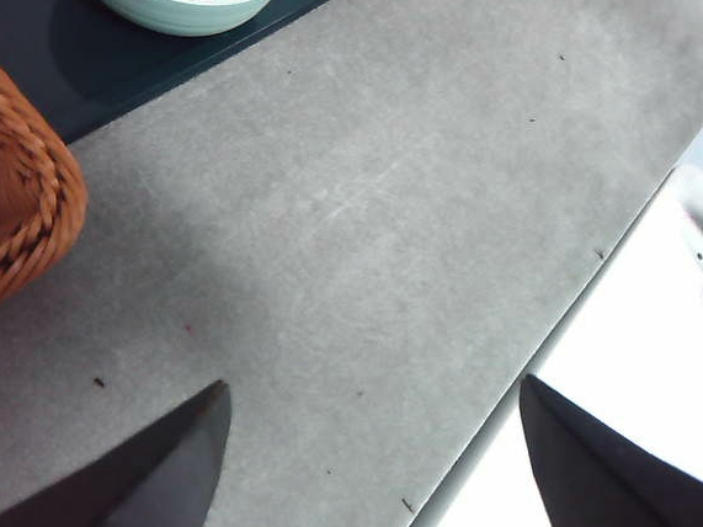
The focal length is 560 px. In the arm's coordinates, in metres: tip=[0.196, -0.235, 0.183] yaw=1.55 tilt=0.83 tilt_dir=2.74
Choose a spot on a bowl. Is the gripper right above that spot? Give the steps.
Bowl: pixel (159, 11)
Where the gripper would land: (253, 449)
Error right in the picture ≈ -0.068 m
Error up in the picture ≈ 0.188 m
Picture right, in the arm's axes = (cos(yaw), sin(yaw)) = (cos(1.55), sin(1.55)) = (0.021, 1.000)
Picture up, in the arm's axes = (-sin(yaw), cos(yaw)) = (-1.000, 0.021)
Move = error right * picture right + error up * picture up = -0.068 * (0.021, 1.000) + 0.188 * (-1.000, 0.021) = (-0.189, -0.064) m
Goal = tip + move = (0.196, -0.235) + (-0.189, -0.064) = (0.007, -0.299) m
Length of the move = sqrt((-0.189)^2 + (-0.064)^2) = 0.200 m
Lined up (within 0.02 m)? 0.200 >= 0.02, so no
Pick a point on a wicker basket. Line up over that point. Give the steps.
Wicker basket: pixel (30, 190)
Where the gripper would land: (253, 449)
Error right in the picture ≈ -0.098 m
Error up in the picture ≈ 0.082 m
Picture right, in the arm's axes = (cos(yaw), sin(yaw)) = (cos(1.55), sin(1.55)) = (0.021, 1.000)
Picture up, in the arm's axes = (-sin(yaw), cos(yaw)) = (-1.000, 0.021)
Move = error right * picture right + error up * picture up = -0.098 * (0.021, 1.000) + 0.082 * (-1.000, 0.021) = (-0.084, -0.096) m
Goal = tip + move = (0.196, -0.235) + (-0.084, -0.096) = (0.112, -0.331) m
Length of the move = sqrt((-0.084)^2 + (-0.096)^2) = 0.128 m
Lined up to begin with (within 0.02 m)? 0.128 >= 0.02, so no
